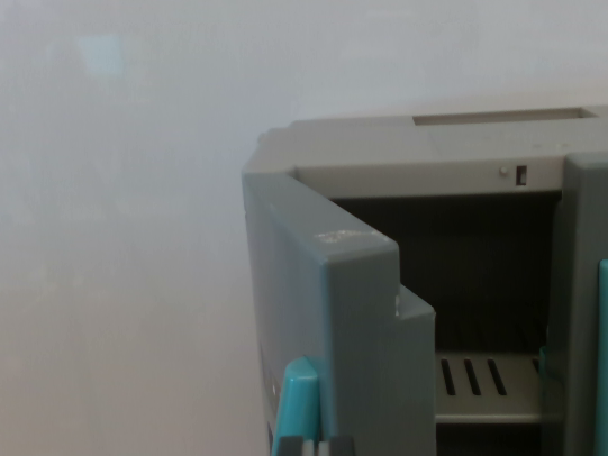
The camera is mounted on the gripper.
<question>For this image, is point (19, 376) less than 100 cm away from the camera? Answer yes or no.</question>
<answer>Yes.</answer>
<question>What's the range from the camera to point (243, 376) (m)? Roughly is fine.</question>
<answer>0.58</answer>
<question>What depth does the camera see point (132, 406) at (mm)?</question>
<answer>592</answer>
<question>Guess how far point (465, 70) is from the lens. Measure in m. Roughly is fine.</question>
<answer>0.46</answer>
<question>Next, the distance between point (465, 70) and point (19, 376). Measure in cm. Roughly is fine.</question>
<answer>44</answer>
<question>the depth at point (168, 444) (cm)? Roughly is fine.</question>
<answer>60</answer>
